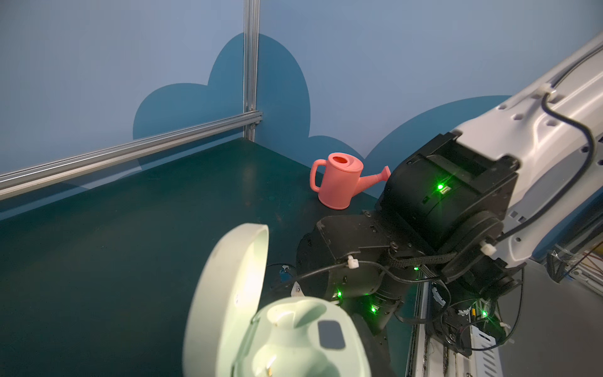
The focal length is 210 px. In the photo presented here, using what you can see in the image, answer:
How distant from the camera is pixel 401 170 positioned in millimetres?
187

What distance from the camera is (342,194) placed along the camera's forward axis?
1.779 feet

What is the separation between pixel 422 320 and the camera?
14.05 inches

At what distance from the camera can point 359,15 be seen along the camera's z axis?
1.677 ft

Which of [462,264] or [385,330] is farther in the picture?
[385,330]

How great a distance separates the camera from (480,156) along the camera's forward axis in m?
0.160

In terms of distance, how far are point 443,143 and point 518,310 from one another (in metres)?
0.454

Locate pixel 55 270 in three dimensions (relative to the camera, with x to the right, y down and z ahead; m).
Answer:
(-0.375, 0.094, 0.326)

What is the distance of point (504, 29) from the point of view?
415 mm

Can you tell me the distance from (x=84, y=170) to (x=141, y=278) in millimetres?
270

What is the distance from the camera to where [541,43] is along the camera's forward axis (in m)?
0.403

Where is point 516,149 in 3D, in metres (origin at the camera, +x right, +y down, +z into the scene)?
(0.157, -0.038, 0.151)

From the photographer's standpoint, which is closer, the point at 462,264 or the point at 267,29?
the point at 462,264

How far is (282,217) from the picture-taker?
0.513m

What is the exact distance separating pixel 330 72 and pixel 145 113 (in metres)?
0.492

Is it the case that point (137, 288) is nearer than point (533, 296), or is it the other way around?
point (137, 288)

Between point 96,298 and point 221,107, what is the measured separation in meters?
0.567
